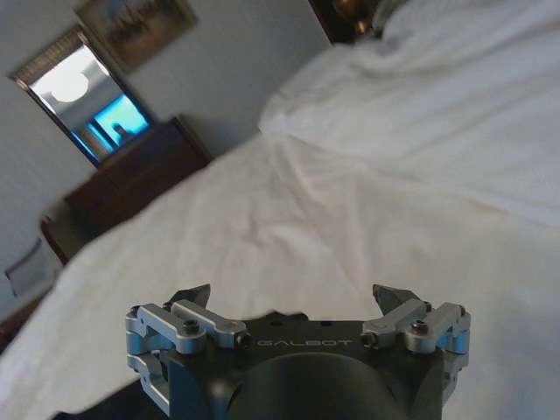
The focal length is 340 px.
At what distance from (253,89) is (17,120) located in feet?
6.862

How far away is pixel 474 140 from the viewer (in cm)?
32.8

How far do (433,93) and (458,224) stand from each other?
0.177m

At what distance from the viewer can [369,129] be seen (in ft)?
1.650

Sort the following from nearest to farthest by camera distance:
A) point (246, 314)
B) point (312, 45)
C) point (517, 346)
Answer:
point (517, 346) → point (246, 314) → point (312, 45)

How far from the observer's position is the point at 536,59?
320mm

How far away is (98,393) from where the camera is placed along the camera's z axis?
468 millimetres

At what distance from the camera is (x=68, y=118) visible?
9.893 feet

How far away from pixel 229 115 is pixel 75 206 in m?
1.571

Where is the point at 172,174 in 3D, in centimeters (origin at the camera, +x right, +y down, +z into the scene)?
(-87.0, -32.6, 289.2)

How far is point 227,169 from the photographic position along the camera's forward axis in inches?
44.56

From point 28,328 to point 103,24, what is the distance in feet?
9.068

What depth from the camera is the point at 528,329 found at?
220mm

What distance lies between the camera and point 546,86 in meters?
0.288

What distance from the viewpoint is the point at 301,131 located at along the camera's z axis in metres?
0.835

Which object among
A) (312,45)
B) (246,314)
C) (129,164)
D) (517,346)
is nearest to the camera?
(517,346)

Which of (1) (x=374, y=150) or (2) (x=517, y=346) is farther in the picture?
(1) (x=374, y=150)

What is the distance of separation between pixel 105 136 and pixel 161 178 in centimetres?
75.5

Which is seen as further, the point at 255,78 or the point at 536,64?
the point at 255,78

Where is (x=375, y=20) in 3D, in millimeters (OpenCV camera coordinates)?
(522, -1009, 1781)

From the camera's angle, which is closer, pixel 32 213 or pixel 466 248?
pixel 466 248

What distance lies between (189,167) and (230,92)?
87.1cm

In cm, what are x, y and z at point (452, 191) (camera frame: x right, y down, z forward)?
(19.0, -2.4, 36.7)
